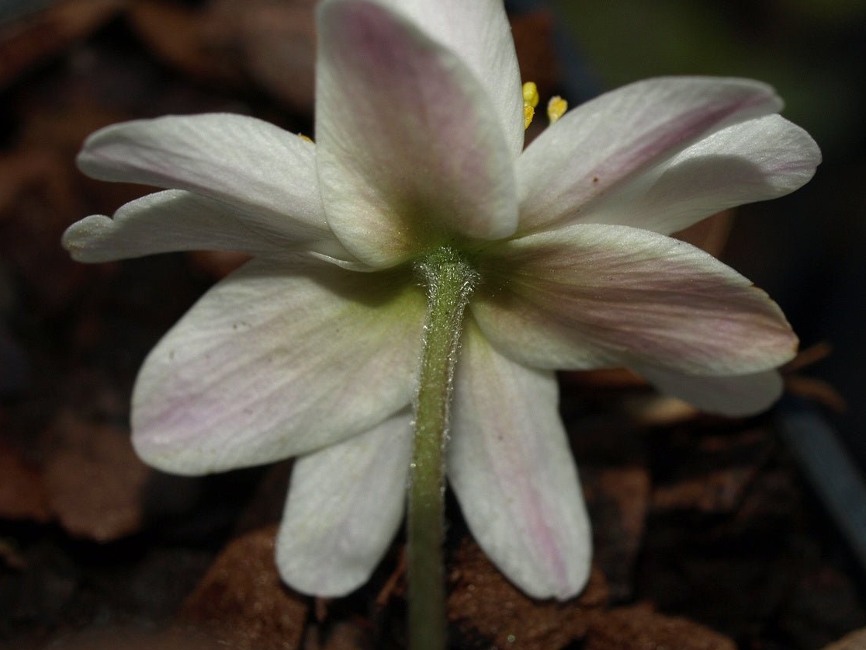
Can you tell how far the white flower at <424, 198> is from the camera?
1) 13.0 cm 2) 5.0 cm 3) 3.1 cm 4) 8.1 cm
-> 4
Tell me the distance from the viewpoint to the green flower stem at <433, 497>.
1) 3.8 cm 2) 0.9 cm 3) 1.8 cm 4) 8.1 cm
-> 4
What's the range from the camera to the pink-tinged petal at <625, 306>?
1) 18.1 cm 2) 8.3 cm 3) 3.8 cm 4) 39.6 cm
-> 2
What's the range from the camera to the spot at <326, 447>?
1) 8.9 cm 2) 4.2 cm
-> 1
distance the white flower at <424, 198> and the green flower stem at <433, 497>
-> 1.4 cm.
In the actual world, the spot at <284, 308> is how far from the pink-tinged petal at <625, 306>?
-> 1.7 cm.
